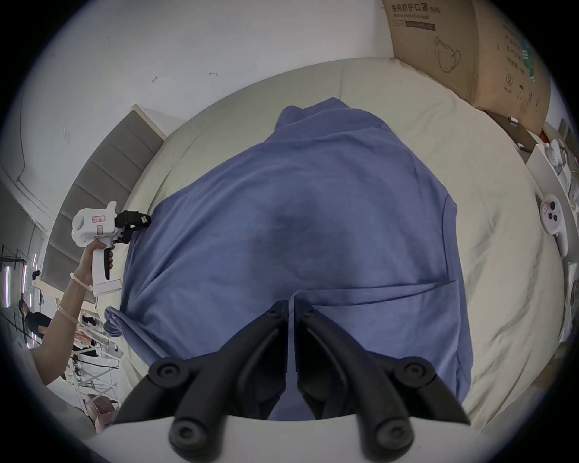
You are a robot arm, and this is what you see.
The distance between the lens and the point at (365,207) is 174 millimetres.
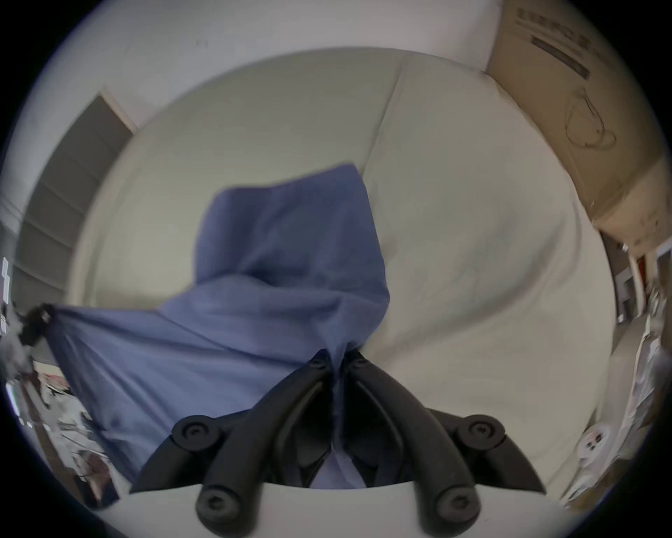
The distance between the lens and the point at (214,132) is 229 millimetres.
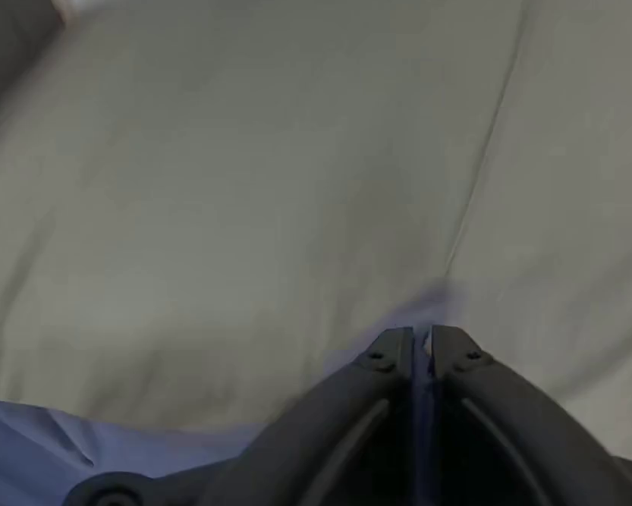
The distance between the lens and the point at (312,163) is 440 millimetres.
